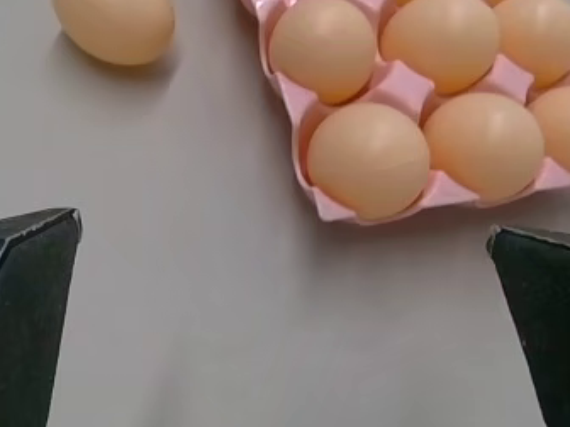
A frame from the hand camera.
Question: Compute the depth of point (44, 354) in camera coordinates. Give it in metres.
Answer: ~0.083 m

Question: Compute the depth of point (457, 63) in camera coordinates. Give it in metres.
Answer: ~0.248 m

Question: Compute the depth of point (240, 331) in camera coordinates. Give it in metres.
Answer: ~0.211 m

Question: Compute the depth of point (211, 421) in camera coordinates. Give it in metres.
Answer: ~0.194 m

